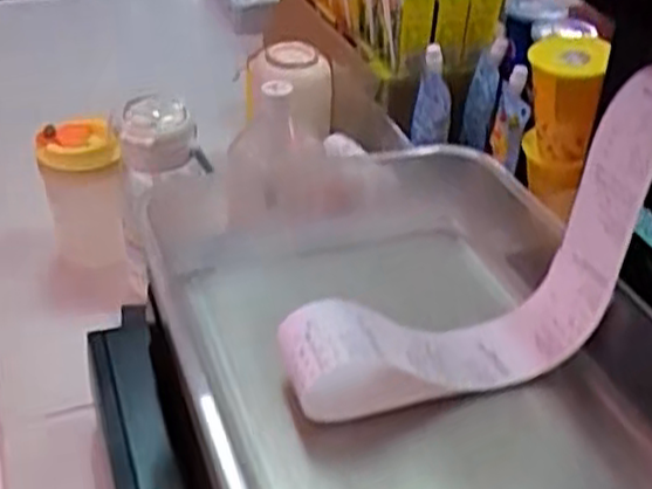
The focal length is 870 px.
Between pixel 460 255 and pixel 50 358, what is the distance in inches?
19.08

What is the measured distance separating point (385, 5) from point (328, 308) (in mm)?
552

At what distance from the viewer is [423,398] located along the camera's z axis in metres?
0.507

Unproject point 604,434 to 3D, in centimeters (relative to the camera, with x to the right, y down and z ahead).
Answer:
(16.5, 11.3, 51.1)

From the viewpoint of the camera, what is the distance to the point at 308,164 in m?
0.807

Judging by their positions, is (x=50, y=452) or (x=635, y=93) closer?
(x=635, y=93)

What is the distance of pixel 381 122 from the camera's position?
3.237 feet

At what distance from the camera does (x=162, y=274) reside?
605mm

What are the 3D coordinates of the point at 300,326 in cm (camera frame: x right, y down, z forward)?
(-1.5, 4.7, 49.8)

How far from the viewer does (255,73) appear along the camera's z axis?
0.965m

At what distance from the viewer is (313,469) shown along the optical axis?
0.484 meters

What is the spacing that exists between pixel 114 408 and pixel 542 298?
327mm

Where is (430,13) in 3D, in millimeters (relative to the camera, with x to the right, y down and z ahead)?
(113, -252, 945)

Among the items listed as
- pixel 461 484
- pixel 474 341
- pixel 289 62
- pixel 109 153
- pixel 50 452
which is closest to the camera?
pixel 461 484

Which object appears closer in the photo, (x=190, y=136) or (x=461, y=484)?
(x=461, y=484)

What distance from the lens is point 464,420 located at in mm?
506

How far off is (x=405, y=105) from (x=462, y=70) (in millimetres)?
88

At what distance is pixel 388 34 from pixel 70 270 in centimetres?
42.1

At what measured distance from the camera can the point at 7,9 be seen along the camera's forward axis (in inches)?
58.21

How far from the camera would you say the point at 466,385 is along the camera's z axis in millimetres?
515

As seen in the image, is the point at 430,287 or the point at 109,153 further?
the point at 109,153

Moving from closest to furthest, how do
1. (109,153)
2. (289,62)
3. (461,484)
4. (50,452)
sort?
(461,484) < (50,452) < (109,153) < (289,62)

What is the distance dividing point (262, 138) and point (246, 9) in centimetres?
56.6
